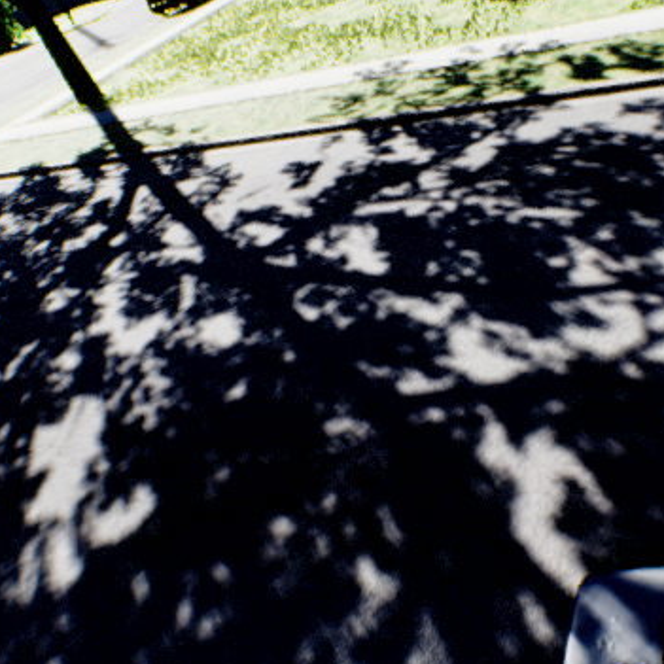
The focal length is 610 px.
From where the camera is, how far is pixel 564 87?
871 cm

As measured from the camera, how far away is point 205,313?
298 inches

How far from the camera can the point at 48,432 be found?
688 cm

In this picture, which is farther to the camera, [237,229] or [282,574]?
[237,229]

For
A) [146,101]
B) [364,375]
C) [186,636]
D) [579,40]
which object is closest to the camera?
[186,636]

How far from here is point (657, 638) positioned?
7.50 feet

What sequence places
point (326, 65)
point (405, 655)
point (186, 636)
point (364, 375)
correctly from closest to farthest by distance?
1. point (405, 655)
2. point (186, 636)
3. point (364, 375)
4. point (326, 65)

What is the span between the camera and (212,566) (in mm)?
4835

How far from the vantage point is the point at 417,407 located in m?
5.20

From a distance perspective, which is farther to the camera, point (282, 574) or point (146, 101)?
point (146, 101)

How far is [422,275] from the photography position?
259 inches

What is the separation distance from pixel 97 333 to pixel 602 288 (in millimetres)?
6030

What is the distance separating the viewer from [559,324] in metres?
5.27

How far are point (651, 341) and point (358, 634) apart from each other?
3157 millimetres

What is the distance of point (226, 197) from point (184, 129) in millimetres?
4184

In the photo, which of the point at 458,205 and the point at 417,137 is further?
the point at 417,137

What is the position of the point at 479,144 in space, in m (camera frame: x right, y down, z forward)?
(2.18, -2.78, 8.48)

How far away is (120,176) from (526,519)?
11.0 meters

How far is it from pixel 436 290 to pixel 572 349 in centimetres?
171

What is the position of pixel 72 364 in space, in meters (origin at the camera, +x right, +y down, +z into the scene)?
(-2.94, 0.32, 7.74)

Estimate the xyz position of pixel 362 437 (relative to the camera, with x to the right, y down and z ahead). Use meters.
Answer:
(0.29, 0.86, 5.18)

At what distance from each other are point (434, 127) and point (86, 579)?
759 cm

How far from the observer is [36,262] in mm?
10572
